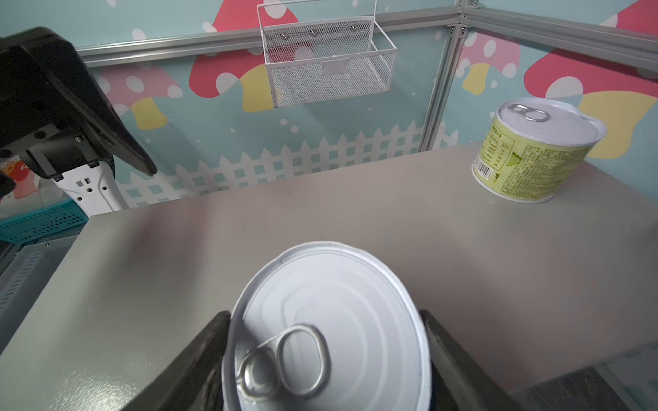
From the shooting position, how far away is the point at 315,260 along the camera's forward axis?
9.8 centimetres

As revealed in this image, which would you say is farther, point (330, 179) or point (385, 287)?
point (330, 179)

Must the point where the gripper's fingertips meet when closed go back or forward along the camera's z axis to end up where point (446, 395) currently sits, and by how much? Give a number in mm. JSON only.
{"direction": "back", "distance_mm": 17}

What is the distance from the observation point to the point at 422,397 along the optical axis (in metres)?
0.07

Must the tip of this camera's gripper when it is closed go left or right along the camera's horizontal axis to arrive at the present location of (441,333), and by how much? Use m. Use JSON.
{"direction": "right", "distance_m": 0.043}

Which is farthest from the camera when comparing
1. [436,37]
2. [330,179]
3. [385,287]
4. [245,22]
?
[436,37]

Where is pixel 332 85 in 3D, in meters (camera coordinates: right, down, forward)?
(0.017, -0.204, 0.454)

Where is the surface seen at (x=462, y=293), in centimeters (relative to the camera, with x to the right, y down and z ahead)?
(10.0, 6.5, 16.5)

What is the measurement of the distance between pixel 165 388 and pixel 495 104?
2.331ft

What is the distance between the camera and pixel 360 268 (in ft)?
0.31

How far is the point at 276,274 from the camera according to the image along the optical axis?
0.321ft

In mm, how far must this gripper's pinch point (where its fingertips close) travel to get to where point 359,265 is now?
29

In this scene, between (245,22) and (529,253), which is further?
(245,22)

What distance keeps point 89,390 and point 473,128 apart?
0.78 metres

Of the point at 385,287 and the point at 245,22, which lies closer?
the point at 385,287

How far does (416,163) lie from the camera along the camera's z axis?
267 millimetres

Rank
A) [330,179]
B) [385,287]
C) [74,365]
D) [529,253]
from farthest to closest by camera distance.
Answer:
1. [330,179]
2. [529,253]
3. [74,365]
4. [385,287]

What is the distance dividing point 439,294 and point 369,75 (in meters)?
0.41

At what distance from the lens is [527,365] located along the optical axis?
134mm

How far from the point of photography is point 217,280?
7.13 inches

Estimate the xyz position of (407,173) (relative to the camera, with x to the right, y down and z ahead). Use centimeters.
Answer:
(9.4, -2.4, 25.7)

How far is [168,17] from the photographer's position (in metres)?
0.45

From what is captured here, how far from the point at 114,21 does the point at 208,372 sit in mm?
625

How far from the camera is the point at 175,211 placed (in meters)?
0.23

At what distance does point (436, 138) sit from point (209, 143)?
0.71 meters

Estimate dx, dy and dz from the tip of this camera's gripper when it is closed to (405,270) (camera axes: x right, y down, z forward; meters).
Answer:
(0.065, 0.004, 0.084)

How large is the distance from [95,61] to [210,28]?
0.23 m
